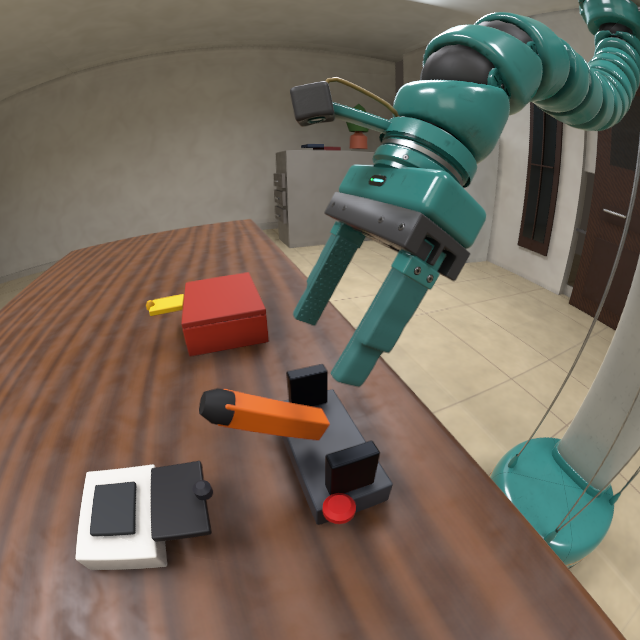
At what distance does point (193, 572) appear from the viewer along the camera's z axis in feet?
0.60

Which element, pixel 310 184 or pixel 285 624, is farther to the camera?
pixel 310 184

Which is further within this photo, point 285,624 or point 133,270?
point 133,270

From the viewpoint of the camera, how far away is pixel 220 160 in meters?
4.34

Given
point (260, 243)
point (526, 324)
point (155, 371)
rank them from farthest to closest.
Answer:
1. point (526, 324)
2. point (260, 243)
3. point (155, 371)

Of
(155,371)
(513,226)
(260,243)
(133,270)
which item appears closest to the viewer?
(155,371)

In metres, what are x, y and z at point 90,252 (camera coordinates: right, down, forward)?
(-1.046, -0.308, 1.155)

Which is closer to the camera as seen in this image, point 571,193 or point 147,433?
point 147,433

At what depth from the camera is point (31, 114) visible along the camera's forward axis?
106.39 inches

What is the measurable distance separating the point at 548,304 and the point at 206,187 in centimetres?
485.6

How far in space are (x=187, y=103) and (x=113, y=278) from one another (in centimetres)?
452.7

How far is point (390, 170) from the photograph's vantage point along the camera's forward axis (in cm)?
17.6

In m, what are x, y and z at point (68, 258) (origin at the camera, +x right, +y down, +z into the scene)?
(-1.151, -0.281, 1.107)

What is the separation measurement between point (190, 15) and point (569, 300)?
208.63 inches

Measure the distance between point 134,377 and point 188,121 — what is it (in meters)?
4.97

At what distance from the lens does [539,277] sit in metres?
2.91

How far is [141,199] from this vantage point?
13.633 feet

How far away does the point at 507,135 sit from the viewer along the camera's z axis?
278.6cm

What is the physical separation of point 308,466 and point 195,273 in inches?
26.96

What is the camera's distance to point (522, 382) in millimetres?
1558

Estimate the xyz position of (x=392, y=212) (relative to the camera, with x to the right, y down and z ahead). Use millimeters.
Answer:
(40, -59, 164)

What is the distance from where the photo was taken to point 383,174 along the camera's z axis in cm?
18.1

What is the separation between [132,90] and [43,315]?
487.2cm
